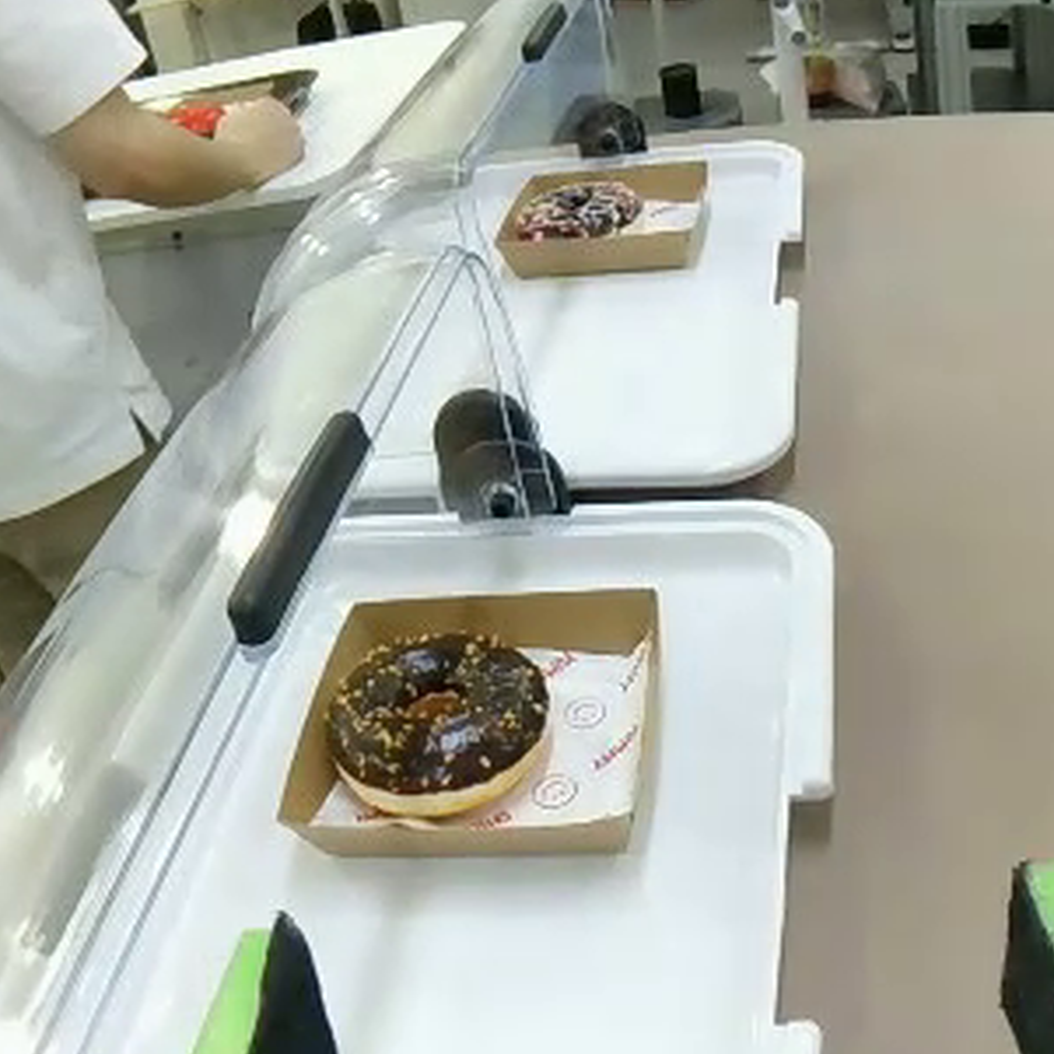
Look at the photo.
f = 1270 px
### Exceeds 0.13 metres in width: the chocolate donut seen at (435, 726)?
no

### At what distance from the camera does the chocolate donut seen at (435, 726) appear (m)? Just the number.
0.508

